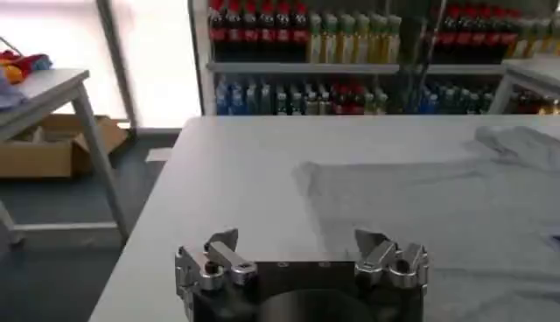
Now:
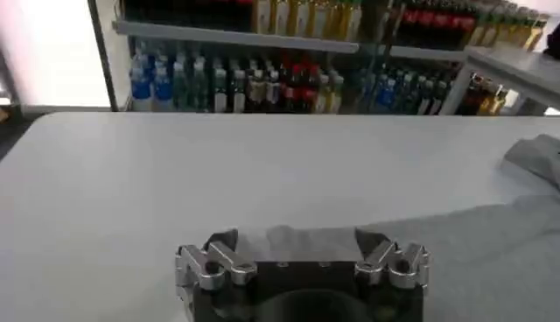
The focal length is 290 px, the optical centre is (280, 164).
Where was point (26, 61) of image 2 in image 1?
[142, 96]
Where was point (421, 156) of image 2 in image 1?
[407, 137]
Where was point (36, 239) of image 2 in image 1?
[199, 162]
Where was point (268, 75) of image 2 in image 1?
[320, 96]
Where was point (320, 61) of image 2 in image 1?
[366, 84]
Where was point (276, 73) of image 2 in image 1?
[326, 94]
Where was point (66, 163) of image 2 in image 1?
[203, 137]
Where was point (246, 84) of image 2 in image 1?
[302, 104]
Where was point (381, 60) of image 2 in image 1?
[419, 78]
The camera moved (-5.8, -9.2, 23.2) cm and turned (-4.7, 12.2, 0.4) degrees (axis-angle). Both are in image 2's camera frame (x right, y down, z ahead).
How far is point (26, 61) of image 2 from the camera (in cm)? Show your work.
Match in image 1: (142, 96)
Lens distortion: small
With the camera's turn undone = (142, 96) rotated by (4.7, -12.2, -0.4) degrees = (51, 60)
Disparity in x = 51 - 26 = 25 px
Pixels from centre = 51 - 280 = -229 px
Depth = (focal length * move right - pixels from centre * move ahead) / disparity = (290 * (-5.8) - (-229) * 23.2) / 25 = (-1682 - (-5312.8)) / 25 = 3630.8 / 25 = 145.2 cm
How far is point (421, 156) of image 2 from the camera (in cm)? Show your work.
Match in image 1: (407, 137)
Lens distortion: small
With the camera's turn undone = (407, 137) rotated by (4.7, -12.2, -0.4) degrees = (339, 115)
Disparity in x = 339 - 421 = -82 px
Pixels from centre = 339 - 280 = 59 px
Depth = (focal length * move right - pixels from centre * move ahead) / disparity = (290 * (-5.8) - 59 * 23.2) / (-82) = (-1682 - 1368.8) / (-82) = -3050.8 / (-82) = 37.2 cm
